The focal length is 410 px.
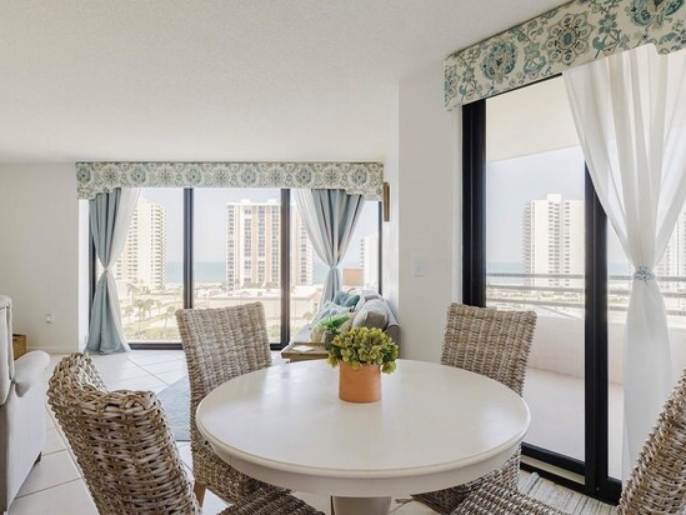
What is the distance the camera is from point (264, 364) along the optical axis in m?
2.03

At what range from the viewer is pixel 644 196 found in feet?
5.91

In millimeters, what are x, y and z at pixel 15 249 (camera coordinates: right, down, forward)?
(-4137, -102, 5308)

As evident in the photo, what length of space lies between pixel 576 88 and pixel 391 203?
2.26 metres

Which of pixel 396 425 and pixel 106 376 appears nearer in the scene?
pixel 396 425

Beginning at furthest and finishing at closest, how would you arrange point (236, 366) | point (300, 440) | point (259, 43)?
1. point (259, 43)
2. point (236, 366)
3. point (300, 440)

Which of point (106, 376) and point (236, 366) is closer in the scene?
point (236, 366)

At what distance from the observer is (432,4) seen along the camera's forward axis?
1.92 metres

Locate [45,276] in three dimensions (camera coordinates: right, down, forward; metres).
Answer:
(-3.76, 0.25, 5.30)

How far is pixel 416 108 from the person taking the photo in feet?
8.92

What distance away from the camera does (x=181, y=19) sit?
2096mm

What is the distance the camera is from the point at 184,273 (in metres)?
5.66

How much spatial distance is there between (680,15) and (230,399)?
7.48 feet

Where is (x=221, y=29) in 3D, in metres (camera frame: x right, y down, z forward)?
(-0.64, -1.20, 2.18)

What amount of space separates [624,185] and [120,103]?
3437mm

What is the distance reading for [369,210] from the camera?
560 cm

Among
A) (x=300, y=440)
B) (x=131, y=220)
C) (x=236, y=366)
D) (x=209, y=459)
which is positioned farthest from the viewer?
(x=131, y=220)

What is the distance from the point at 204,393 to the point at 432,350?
1.44m

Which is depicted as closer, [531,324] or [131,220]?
[531,324]

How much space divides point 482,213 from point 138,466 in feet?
7.45

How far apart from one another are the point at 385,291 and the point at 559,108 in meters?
2.99

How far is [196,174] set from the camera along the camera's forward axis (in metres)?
5.27

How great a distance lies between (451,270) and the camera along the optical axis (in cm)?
250
